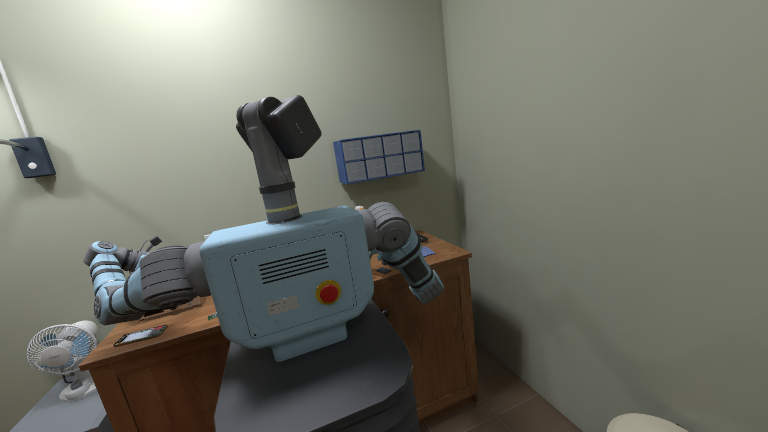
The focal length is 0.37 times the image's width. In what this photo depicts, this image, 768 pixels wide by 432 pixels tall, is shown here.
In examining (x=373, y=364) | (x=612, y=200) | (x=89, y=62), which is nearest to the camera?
(x=373, y=364)

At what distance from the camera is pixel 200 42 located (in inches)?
48.64

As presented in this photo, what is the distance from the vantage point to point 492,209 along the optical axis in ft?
4.98

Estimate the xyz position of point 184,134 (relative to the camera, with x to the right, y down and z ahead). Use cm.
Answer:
(-83.3, -34.0, 126.7)

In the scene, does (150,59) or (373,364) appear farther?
(150,59)

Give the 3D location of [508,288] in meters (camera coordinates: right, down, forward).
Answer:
(0.626, 0.365, 1.526)

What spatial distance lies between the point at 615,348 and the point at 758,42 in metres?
0.93

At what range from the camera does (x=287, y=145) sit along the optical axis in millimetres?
544

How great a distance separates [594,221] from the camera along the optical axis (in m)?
1.03

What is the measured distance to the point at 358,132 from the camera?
1518 mm

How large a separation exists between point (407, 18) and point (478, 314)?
1.68m

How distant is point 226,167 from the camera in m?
1.34

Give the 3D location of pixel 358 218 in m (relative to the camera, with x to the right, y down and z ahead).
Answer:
(-0.047, 0.005, 0.559)

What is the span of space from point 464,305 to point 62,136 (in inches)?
67.45

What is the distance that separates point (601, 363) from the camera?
3.674 feet

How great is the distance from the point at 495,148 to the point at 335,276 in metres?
1.13

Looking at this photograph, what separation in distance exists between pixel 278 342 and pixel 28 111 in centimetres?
136.3

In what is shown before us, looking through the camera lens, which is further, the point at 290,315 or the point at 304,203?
the point at 304,203

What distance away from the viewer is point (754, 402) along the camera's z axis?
745 millimetres

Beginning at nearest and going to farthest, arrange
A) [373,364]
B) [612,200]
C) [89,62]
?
[373,364] < [612,200] < [89,62]

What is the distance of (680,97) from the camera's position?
75.8 centimetres

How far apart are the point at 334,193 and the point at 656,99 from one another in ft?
4.02

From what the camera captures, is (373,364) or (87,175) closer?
(373,364)
